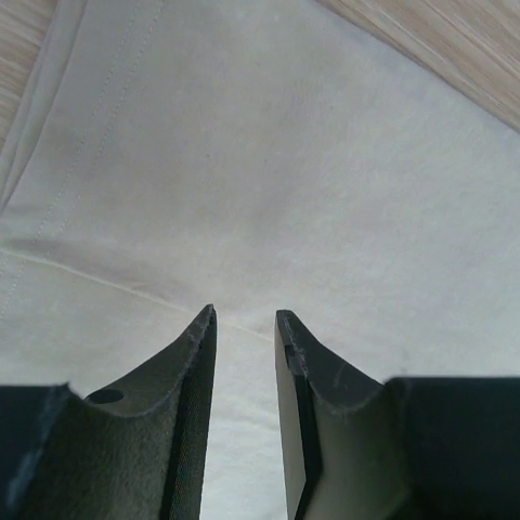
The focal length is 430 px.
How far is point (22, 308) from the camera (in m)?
0.19
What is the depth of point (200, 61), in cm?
16.1
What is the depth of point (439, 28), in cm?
16.8
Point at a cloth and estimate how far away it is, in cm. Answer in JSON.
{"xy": [246, 157], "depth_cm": 17.8}
